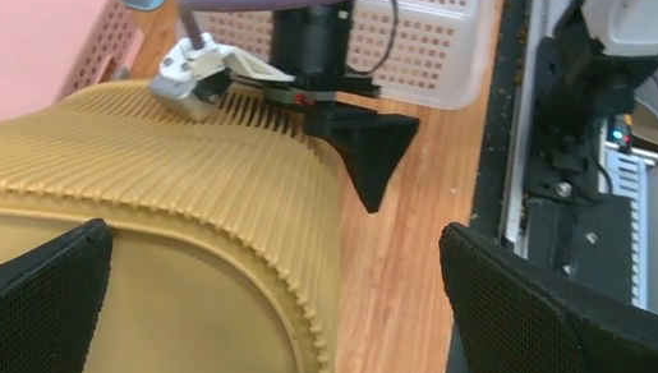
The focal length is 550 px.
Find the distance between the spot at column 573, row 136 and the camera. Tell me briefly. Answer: The camera sees the spot at column 573, row 136 at a depth of 57.8 cm.
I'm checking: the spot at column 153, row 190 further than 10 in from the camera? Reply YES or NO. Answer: NO.
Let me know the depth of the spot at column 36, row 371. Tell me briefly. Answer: In this image, the depth of the spot at column 36, row 371 is roughly 10.0 cm.
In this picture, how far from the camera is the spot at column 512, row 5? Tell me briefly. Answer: The spot at column 512, row 5 lies at roughly 67.9 cm from the camera.
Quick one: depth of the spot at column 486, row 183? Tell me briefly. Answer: The estimated depth of the spot at column 486, row 183 from the camera is 57.7 cm.
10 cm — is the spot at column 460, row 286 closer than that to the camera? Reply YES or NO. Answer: NO.
